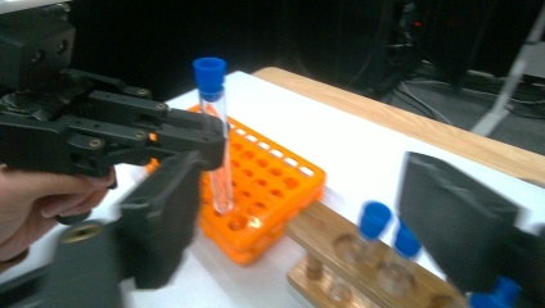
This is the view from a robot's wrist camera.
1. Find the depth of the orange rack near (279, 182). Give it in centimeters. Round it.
roughly 28 centimeters
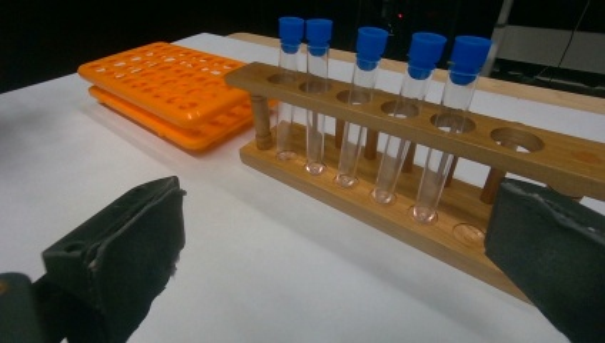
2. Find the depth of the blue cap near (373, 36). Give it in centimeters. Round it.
roughly 16 centimeters
